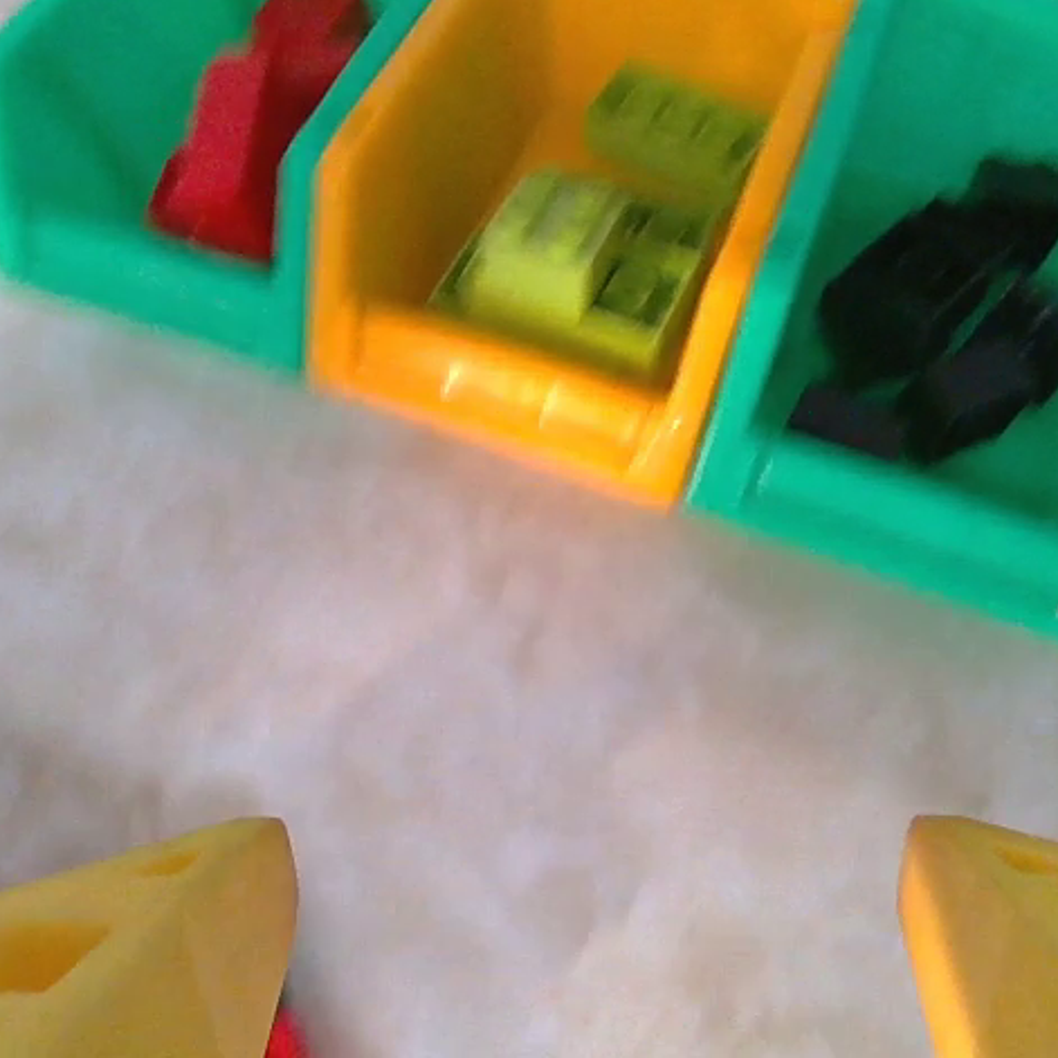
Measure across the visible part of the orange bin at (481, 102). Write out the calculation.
True size ~ 12.0 cm
Edges: (363, 103), (763, 246)
Size in the image = sqrt((763 - 363)**2 + (246 - 103)**2) = 425 px
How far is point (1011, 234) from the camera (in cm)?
29.5
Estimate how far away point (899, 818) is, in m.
0.246
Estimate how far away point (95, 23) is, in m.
0.285
